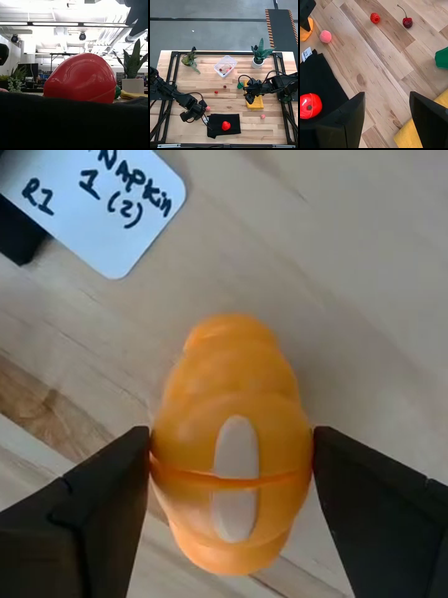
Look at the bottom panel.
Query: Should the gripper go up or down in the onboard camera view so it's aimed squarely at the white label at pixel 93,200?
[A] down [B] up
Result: B
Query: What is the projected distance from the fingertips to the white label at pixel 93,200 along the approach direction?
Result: 2.5 cm
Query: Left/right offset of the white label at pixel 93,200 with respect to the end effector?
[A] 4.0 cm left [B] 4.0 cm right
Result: A
